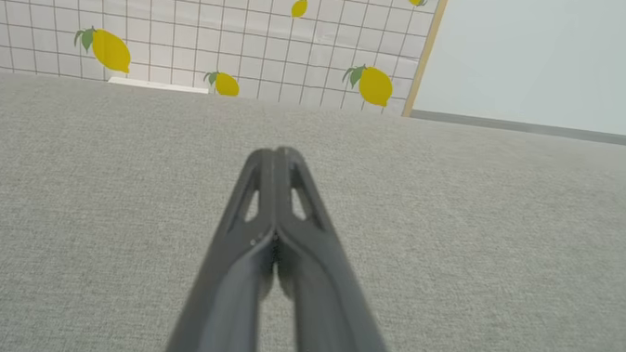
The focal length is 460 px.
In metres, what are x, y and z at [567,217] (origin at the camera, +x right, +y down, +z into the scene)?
(0.207, 0.033, 0.402)

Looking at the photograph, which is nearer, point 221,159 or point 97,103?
point 221,159

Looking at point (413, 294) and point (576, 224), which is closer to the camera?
point (413, 294)

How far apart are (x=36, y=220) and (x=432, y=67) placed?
1.099m

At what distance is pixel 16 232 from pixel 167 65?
74.7 centimetres

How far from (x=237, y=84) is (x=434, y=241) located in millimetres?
736

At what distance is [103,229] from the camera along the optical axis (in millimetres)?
274

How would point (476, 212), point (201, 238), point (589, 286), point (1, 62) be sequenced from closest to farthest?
point (201, 238), point (589, 286), point (476, 212), point (1, 62)

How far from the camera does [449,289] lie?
30.2 centimetres

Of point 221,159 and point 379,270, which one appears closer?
point 379,270

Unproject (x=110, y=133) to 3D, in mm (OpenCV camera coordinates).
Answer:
(-171, -36, 364)

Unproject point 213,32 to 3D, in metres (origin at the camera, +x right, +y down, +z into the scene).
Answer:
(-0.209, -0.301, 0.912)

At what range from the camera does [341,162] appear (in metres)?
0.400

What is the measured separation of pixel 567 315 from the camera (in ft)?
1.014

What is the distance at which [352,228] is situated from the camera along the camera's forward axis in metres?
0.326

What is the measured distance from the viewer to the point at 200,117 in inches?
16.50

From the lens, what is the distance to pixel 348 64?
996 mm

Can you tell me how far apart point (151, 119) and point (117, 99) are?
5.3 cm

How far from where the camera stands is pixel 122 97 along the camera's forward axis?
423 millimetres

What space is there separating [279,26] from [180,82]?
0.248 meters

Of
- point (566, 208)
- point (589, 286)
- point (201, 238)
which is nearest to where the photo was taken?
point (201, 238)

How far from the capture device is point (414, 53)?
3.280 ft

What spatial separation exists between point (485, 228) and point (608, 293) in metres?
0.085
